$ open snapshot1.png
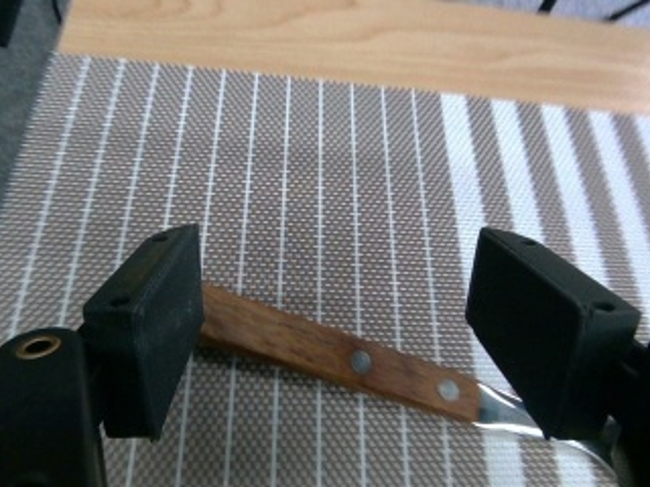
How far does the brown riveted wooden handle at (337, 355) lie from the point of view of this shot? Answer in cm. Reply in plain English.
About 12.4 centimetres from the camera.
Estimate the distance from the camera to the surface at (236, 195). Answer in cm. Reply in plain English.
About 15.1 centimetres from the camera.
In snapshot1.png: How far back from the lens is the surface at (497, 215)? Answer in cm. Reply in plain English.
16.8 centimetres from the camera.
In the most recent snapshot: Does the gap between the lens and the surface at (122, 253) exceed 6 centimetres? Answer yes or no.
yes
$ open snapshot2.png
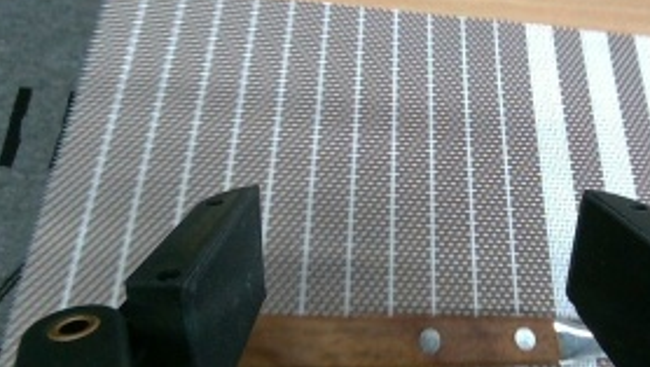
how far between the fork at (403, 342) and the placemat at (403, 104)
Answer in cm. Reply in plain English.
Roughly 8.3 centimetres.
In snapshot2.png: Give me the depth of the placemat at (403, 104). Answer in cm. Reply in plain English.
The camera is 17.5 centimetres from the placemat at (403, 104).
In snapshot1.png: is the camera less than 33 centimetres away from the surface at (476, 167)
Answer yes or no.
yes
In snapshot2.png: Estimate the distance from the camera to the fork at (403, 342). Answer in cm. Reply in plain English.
About 12.9 centimetres from the camera.
